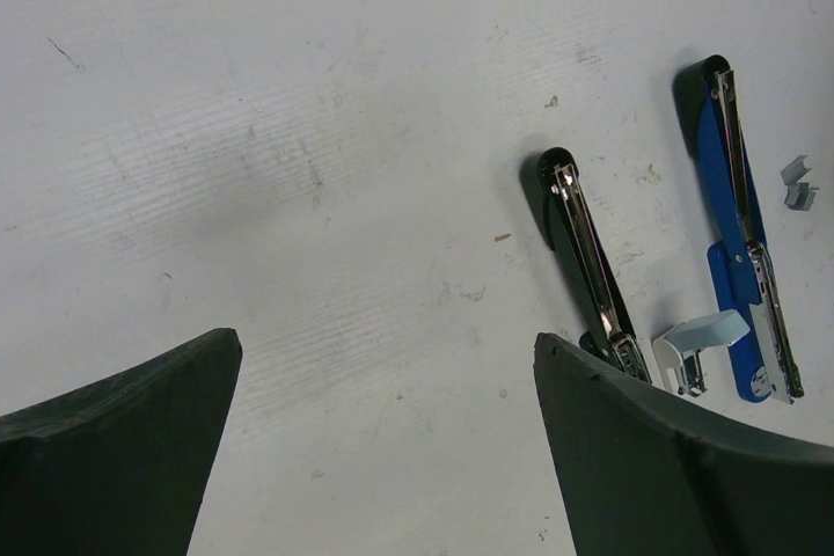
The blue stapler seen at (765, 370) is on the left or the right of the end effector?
right
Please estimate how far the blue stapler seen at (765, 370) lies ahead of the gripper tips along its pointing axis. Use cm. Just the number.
12.9
